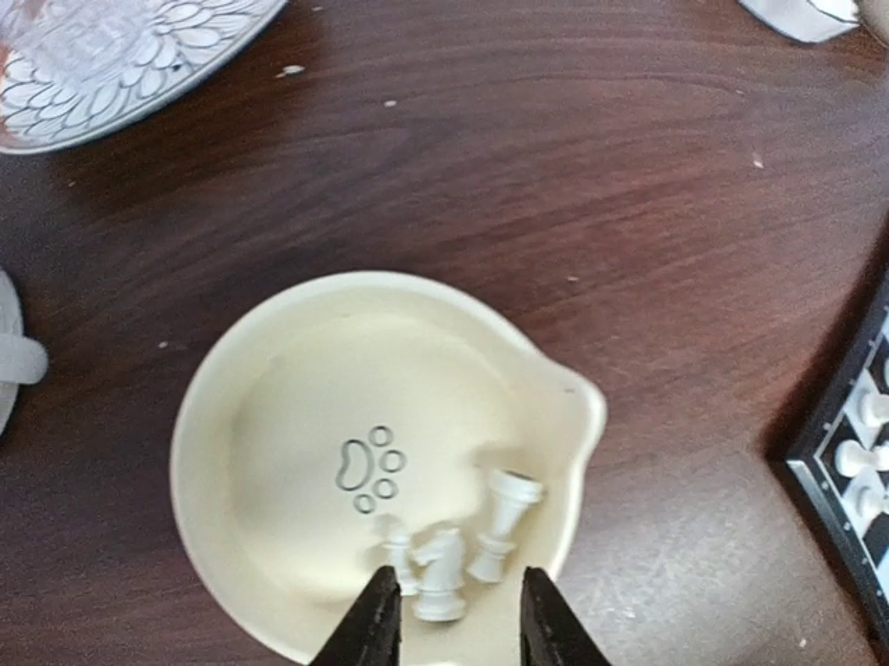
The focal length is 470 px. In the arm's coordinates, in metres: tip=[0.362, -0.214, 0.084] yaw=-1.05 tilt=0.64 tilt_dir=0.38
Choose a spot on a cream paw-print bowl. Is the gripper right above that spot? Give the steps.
Cream paw-print bowl: pixel (366, 398)
Spot straight below the gripper: (443, 535)
Gap right in the picture ≈ -0.027 m
Gap up in the picture ≈ 0.048 m
Picture right, in the arm's axes = (cos(yaw), sin(yaw)) = (cos(-1.05), sin(-1.05)) = (0.498, -0.867)
Picture up, in the arm's axes = (-sin(yaw), cos(yaw)) = (0.867, 0.498)
Move = gap right × picture right + gap up × picture up = -0.027 × (0.498, -0.867) + 0.048 × (0.867, 0.498) = (0.028, 0.047) m
Goal = tip + move = (0.362, -0.214) + (0.028, 0.047) = (0.390, -0.167) m
Length of the move = √(0.028² + 0.047²) = 0.055 m
Lined up (within 0.02 m)? 0.055 ≥ 0.02, so no
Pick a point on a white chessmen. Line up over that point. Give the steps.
White chessmen: pixel (517, 491)
Spot straight below the gripper: (443, 535)
Gap right in the picture ≈ 0.023 m
Gap up in the picture ≈ 0.017 m
Picture right, in the arm's axes = (cos(yaw), sin(yaw)) = (cos(-1.05), sin(-1.05)) = (0.498, -0.867)
Picture up, in the arm's axes = (-sin(yaw), cos(yaw)) = (0.867, 0.498)
Move = gap right × picture right + gap up × picture up = 0.023 × (0.498, -0.867) + 0.017 × (0.867, 0.498) = (0.026, -0.011) m
Goal = tip + move = (0.362, -0.214) + (0.026, -0.011) = (0.388, -0.225) m
Length of the move = √(0.026² + (-0.011)²) = 0.028 m
Lined up already (within 0.02 m)? 0.028 ≥ 0.02, so no
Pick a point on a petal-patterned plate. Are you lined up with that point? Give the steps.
Petal-patterned plate: pixel (196, 35)
Spot straight below the gripper: (443, 535)
Gap right in the picture ≈ -0.133 m
Gap up in the picture ≈ 0.228 m
Picture right, in the arm's axes = (cos(yaw), sin(yaw)) = (cos(-1.05), sin(-1.05)) = (0.498, -0.867)
Picture up, in the arm's axes = (-sin(yaw), cos(yaw)) = (0.867, 0.498)
Move = gap right × picture right + gap up × picture up = -0.133 × (0.498, -0.867) + 0.228 × (0.867, 0.498) = (0.131, 0.229) m
Goal = tip + move = (0.362, -0.214) + (0.131, 0.229) = (0.493, 0.015) m
Length of the move = √(0.131² + 0.229²) = 0.264 m
Lined up (within 0.02 m)? 0.264 ≥ 0.02, so no
